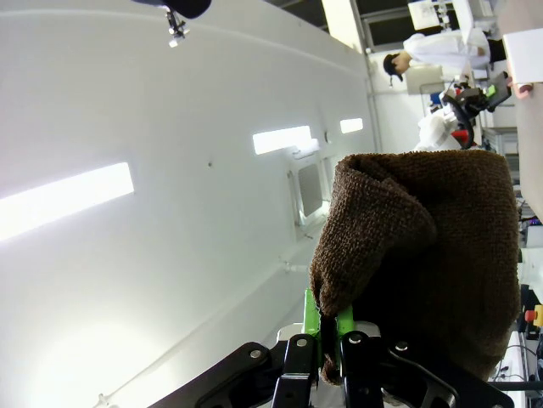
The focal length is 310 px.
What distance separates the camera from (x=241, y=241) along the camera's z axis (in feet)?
7.743

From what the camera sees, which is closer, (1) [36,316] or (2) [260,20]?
(1) [36,316]

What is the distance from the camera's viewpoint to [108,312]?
146.9 centimetres

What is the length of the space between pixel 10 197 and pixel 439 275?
1.555 meters

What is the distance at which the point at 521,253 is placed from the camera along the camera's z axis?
0.672 meters

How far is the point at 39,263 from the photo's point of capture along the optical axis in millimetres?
1175

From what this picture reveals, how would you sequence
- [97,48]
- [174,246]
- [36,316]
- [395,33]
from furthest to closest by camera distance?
[395,33] → [174,246] → [97,48] → [36,316]

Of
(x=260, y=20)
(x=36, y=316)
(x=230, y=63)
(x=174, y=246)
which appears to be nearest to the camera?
(x=36, y=316)

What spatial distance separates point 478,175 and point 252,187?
7.846 ft

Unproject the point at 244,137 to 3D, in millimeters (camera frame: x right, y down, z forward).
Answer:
(-174, -600, 2396)

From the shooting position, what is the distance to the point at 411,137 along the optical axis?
5.191m

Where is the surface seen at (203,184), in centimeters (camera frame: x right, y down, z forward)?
(-42.8, -19.7, 204.8)

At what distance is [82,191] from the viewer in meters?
1.374

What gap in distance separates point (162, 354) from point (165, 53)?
1909 mm

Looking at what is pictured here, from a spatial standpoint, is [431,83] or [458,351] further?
[431,83]

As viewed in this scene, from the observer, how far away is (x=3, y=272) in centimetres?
101.8

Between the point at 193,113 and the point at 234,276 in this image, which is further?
the point at 234,276

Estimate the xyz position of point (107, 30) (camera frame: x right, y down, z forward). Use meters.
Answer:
(-0.917, -1.051, 1.394)

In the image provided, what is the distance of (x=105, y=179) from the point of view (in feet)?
4.845

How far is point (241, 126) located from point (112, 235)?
52.32 inches

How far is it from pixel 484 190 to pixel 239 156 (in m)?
2.310

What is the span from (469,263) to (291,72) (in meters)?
3.260

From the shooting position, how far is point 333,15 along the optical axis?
188.97 inches
